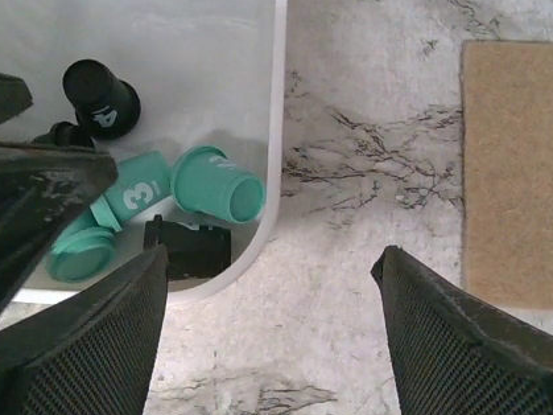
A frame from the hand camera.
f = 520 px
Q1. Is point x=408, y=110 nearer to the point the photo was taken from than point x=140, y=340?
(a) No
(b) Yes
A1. (a)

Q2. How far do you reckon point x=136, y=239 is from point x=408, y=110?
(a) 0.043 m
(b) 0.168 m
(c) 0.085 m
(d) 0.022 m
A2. (b)

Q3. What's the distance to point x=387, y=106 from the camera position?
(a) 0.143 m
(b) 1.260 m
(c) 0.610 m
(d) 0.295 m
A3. (d)

